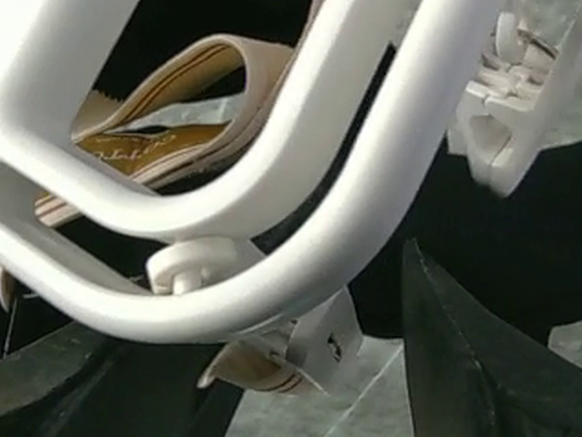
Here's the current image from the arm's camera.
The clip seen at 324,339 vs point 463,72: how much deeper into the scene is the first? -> 62mm
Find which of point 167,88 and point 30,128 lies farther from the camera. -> point 167,88
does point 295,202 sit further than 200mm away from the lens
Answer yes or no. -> no
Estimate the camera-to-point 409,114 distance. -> 83mm
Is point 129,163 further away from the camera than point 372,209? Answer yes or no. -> yes
